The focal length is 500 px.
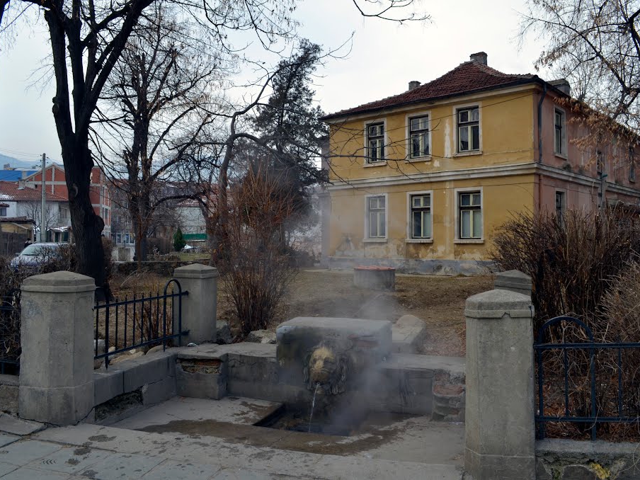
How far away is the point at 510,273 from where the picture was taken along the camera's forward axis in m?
5.80

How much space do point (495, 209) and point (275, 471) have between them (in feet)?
55.6

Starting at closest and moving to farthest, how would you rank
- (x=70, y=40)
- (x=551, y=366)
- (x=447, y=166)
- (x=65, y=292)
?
(x=65, y=292)
(x=551, y=366)
(x=70, y=40)
(x=447, y=166)

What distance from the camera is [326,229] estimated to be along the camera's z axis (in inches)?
918

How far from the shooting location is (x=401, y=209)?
21.2 m

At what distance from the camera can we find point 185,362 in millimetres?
6298

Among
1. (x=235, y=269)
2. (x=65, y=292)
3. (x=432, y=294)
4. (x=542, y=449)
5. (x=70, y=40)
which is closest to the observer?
(x=542, y=449)

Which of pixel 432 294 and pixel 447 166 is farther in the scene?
pixel 447 166

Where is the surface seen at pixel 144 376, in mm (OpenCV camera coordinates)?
(-1974, 1532, 5690)

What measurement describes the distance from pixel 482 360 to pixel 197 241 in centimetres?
5393

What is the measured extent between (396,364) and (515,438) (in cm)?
224

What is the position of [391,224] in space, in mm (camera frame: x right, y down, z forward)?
(3063, -685, 21414)

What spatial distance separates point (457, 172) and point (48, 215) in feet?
169

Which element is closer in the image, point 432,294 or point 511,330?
point 511,330

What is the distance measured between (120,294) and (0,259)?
7.86 metres

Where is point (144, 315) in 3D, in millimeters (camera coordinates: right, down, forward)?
(-2467, 1063, 7140)

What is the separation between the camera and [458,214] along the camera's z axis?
19.7 metres

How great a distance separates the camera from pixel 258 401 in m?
6.16

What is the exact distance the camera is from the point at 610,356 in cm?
401

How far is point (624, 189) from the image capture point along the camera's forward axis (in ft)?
79.2

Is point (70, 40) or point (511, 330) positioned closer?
point (511, 330)

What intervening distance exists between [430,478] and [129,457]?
7.51 feet

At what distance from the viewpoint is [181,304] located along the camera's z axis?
22.1 feet
